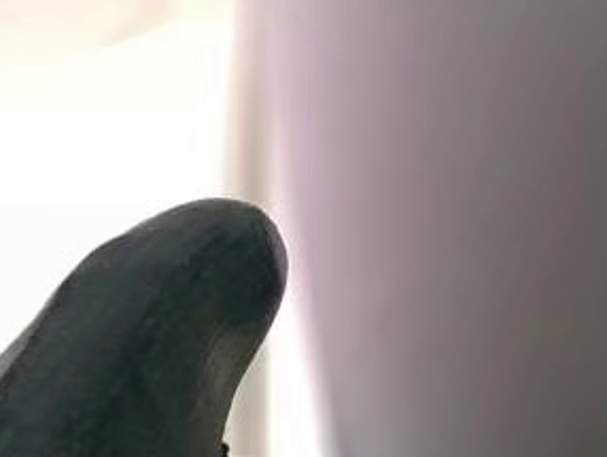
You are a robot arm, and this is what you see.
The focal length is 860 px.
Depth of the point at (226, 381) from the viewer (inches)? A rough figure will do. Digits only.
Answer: 4
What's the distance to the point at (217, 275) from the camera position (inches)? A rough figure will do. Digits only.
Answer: 3
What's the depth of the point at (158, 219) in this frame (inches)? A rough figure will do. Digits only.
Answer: 4
